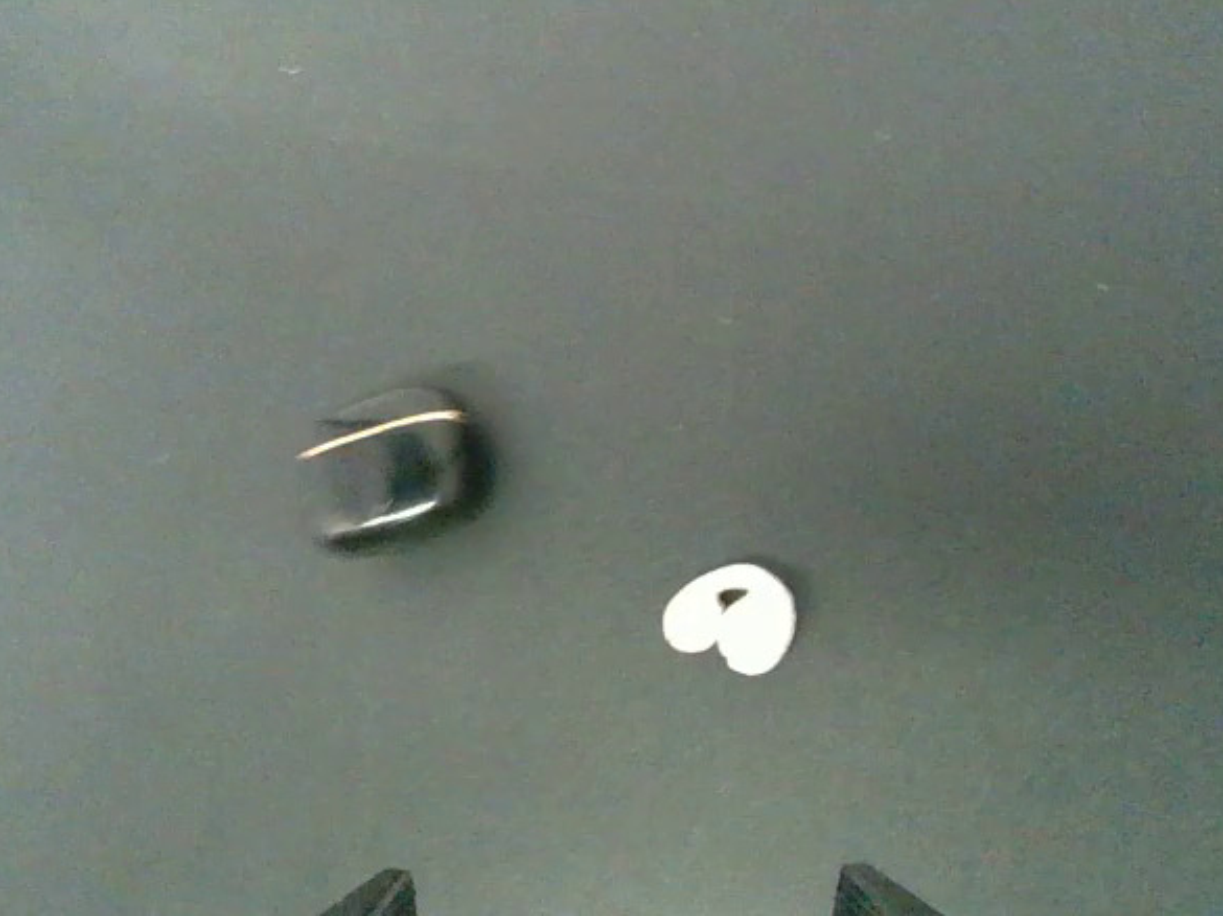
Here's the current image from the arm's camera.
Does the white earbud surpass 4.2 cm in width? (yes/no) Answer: no
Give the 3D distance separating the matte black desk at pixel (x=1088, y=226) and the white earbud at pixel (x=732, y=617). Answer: 12.3 cm
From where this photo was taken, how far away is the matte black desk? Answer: 20.9 cm
